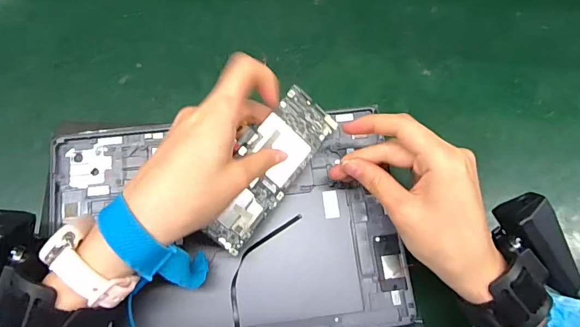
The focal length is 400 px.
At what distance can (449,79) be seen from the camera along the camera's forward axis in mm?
375

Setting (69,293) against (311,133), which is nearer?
(69,293)

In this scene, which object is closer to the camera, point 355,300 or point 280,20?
point 355,300

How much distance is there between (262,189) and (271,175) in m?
0.012

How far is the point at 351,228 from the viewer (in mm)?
306

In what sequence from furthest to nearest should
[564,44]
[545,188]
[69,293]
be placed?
[564,44] > [545,188] > [69,293]

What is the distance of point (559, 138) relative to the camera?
36.1 centimetres

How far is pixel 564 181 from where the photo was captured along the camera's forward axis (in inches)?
13.76

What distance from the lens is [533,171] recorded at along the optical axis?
351 millimetres

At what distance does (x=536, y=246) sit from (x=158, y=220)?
9.45 inches

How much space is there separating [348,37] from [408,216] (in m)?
0.198

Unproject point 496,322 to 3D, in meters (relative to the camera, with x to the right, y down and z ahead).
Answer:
(0.123, 0.094, 0.238)

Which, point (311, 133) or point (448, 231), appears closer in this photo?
point (448, 231)

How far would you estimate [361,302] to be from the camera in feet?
0.957

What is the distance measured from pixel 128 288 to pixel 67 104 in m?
0.204

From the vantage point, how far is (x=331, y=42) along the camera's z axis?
1.232 feet

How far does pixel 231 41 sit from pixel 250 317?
0.780 ft

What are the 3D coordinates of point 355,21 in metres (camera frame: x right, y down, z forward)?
(0.063, -0.135, 0.380)

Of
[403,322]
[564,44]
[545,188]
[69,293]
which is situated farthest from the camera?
[564,44]

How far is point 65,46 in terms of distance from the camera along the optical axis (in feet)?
1.206

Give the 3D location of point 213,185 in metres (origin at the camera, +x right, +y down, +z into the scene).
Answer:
(-0.043, 0.012, 0.225)

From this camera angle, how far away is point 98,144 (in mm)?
313

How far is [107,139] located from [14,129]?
0.103 m
